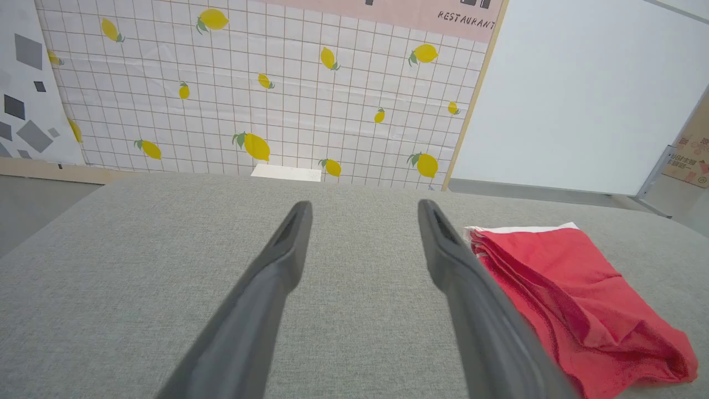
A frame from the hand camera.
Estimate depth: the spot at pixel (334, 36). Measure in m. 0.748 meters
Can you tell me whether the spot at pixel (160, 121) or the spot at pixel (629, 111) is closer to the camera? The spot at pixel (160, 121)
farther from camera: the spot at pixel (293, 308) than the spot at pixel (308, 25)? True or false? False
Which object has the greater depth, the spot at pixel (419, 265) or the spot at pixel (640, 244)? The spot at pixel (640, 244)
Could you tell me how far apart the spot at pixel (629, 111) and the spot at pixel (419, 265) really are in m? 1.427 meters
